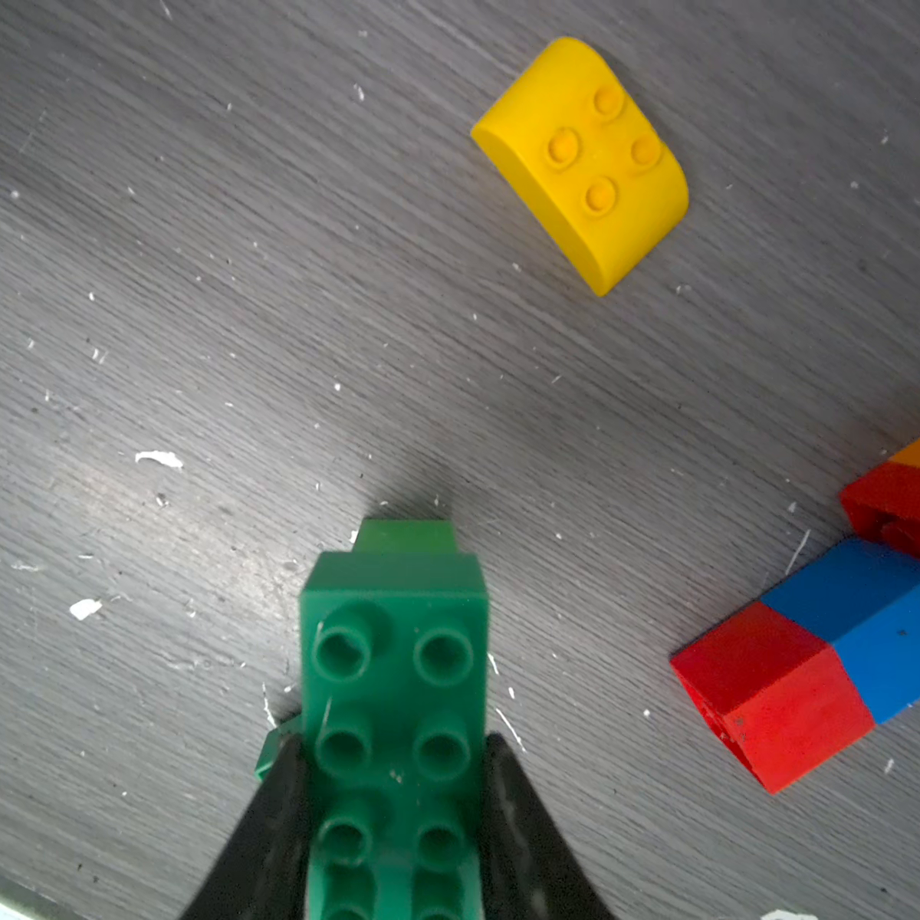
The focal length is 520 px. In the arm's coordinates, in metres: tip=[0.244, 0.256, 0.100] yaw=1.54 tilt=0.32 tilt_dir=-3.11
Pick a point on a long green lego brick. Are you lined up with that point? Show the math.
Long green lego brick: pixel (392, 608)
Where the gripper would land: (409, 757)
Gap right in the image ~ -0.003 m
Gap up in the image ~ 0.032 m
Image right, in the arm's axes = (cos(yaw), sin(yaw)) = (cos(1.54), sin(1.54)) = (0.031, 1.000)
Image up, in the arm's axes = (-sin(yaw), cos(yaw)) = (-1.000, 0.031)
Move = gap right * image right + gap up * image up = -0.003 * (0.031, 1.000) + 0.032 * (-1.000, 0.031) = (-0.032, -0.002) m
Target = tip + move = (0.244, 0.256) + (-0.032, -0.002) = (0.212, 0.254) m
Distance to move = sqrt((-0.032)**2 + (-0.002)**2) = 0.032 m
Lined up (within 0.02 m)? 0.032 >= 0.02, so no
